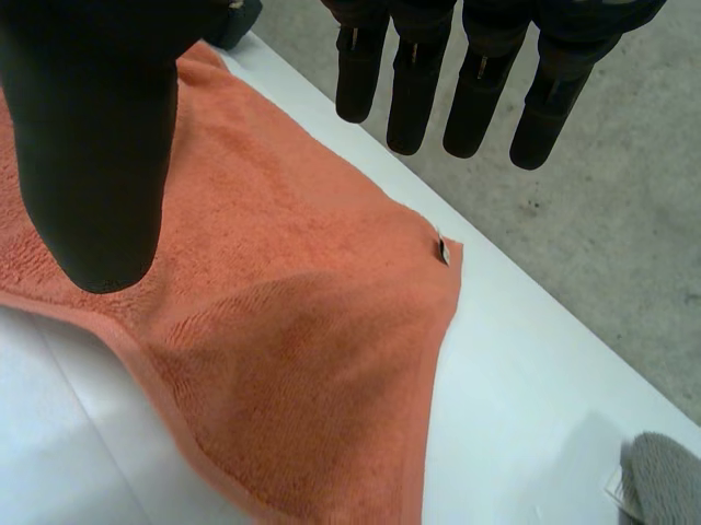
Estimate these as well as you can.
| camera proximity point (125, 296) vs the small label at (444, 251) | point (125, 296) |
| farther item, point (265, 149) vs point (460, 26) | point (460, 26) |
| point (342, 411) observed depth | 227 millimeters |
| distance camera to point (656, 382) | 525 millimeters |
